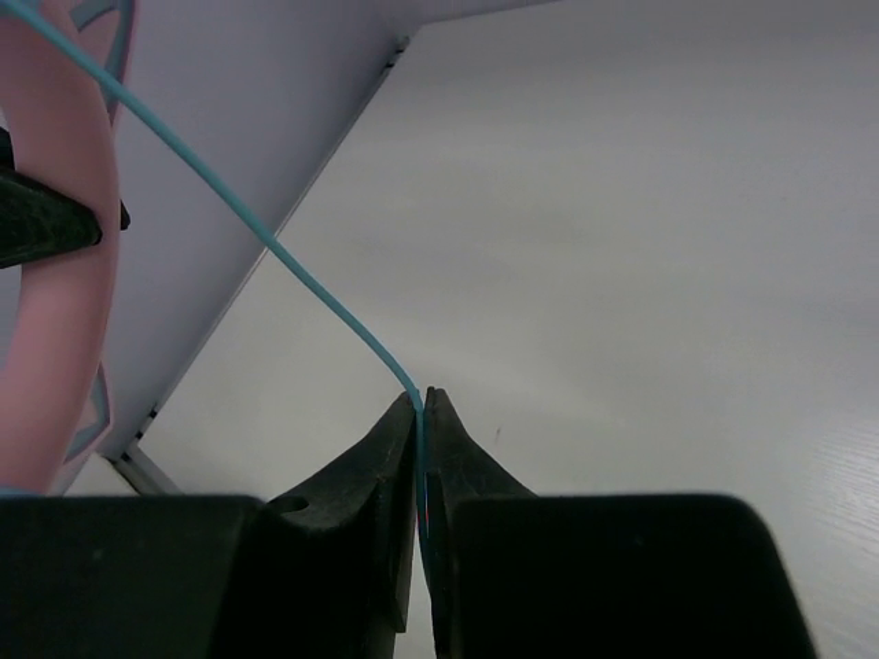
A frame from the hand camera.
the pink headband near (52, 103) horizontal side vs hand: Left
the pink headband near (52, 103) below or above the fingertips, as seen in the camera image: Above
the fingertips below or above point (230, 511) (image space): Above
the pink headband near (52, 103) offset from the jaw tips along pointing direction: 7.8 cm
